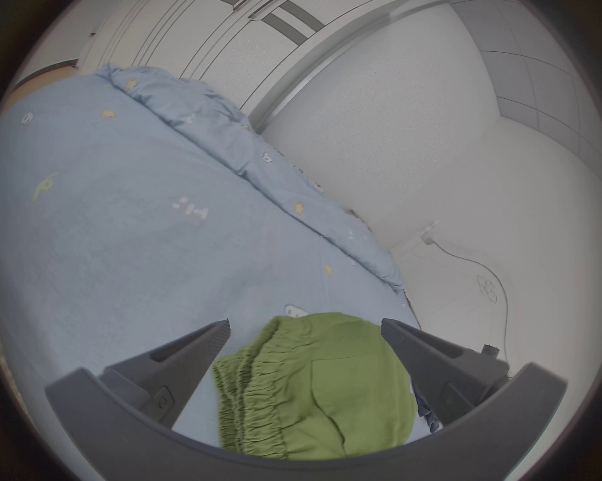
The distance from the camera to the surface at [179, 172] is twenty-two centimetres.
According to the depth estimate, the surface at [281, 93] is eighty-nine centimetres from the camera.
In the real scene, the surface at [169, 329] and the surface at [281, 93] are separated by one hundred thirty-six centimetres, point to point.
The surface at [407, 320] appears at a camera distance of seventy-three centimetres.
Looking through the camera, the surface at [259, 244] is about twenty-six centimetres away.
